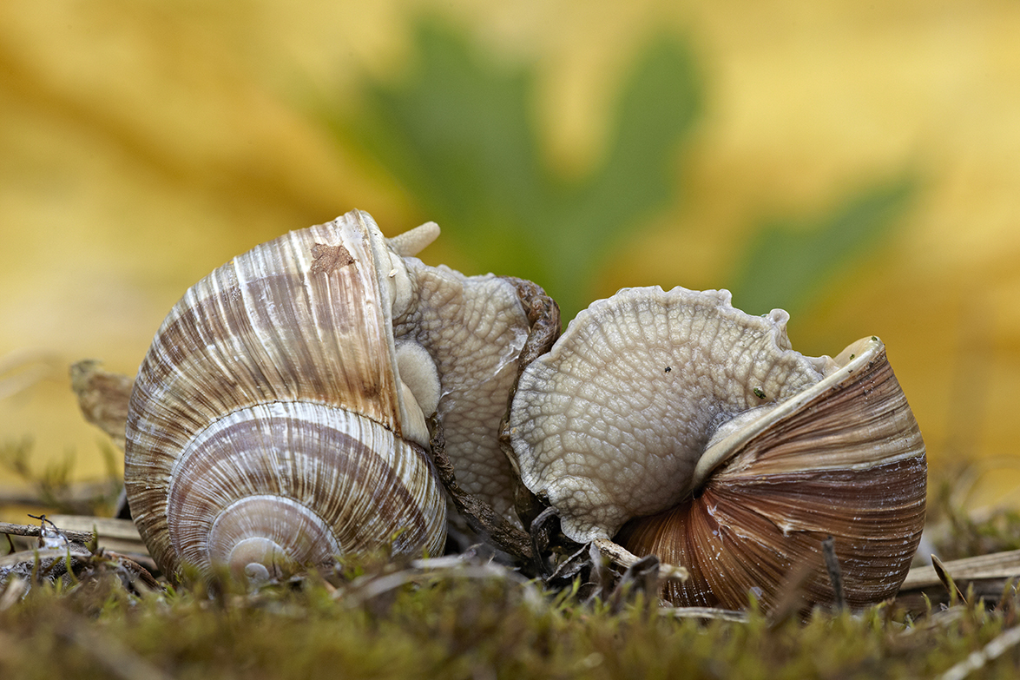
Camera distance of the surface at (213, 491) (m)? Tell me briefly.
Around 0.105 meters.
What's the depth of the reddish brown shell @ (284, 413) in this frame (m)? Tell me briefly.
I'd say 0.106 meters.
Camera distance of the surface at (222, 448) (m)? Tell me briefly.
Roughly 0.105 meters.
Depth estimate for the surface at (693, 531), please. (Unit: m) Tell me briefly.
Roughly 0.110 meters.
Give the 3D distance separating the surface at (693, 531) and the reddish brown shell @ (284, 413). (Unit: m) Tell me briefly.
The distance is about 0.044 meters.
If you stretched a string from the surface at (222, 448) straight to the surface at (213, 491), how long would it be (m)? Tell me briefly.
That's roughly 0.004 meters.
